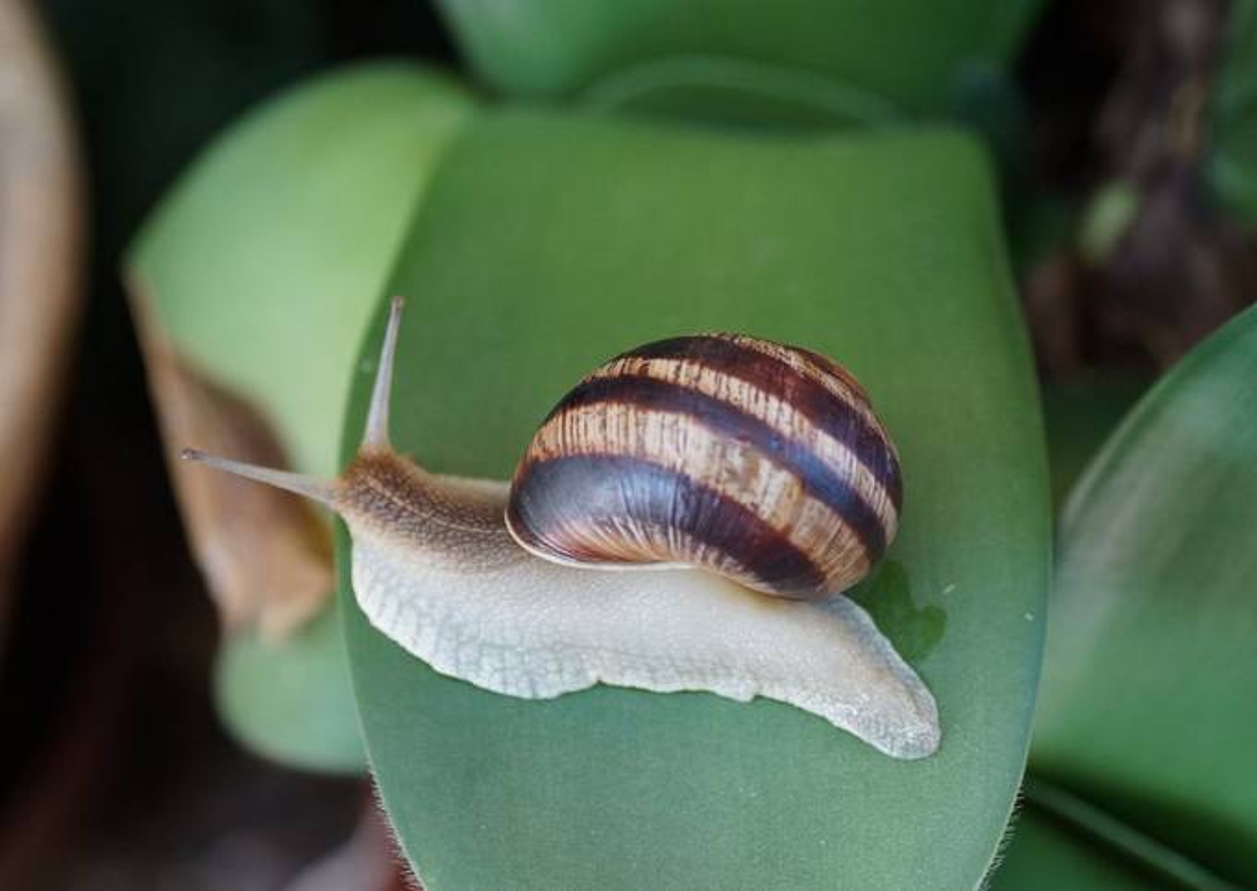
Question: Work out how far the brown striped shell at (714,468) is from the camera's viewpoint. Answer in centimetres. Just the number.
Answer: 15

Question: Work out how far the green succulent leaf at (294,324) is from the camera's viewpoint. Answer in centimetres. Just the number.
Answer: 20

